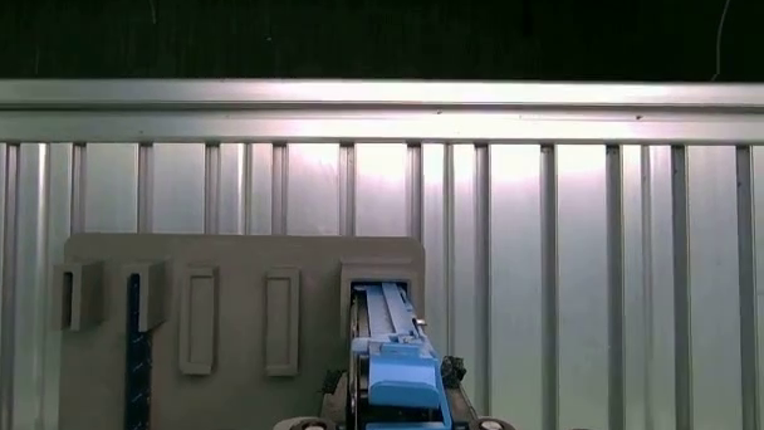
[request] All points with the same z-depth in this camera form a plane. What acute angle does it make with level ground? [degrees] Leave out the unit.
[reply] 4
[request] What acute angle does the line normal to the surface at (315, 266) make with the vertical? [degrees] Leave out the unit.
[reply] 4
